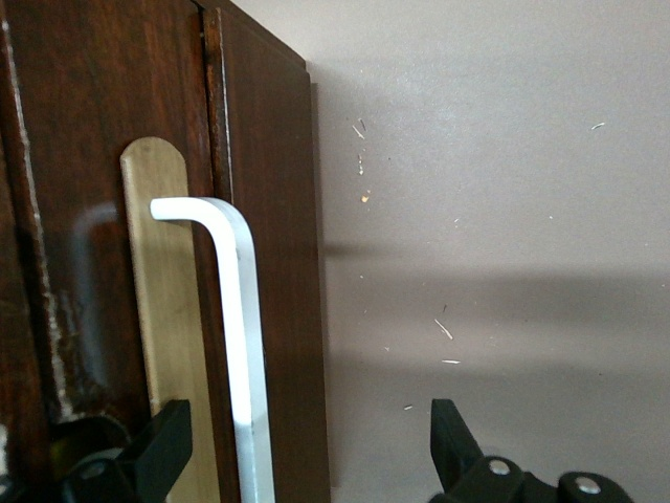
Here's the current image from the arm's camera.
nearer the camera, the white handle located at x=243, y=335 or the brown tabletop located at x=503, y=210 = the white handle
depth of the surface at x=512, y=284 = 9.9 in
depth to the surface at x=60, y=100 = 4.2 in
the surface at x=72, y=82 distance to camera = 4.4 in
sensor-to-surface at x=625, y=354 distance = 9.4 in
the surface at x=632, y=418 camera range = 9.6 in
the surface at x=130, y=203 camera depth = 5.0 in
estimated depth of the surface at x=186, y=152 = 6.2 in
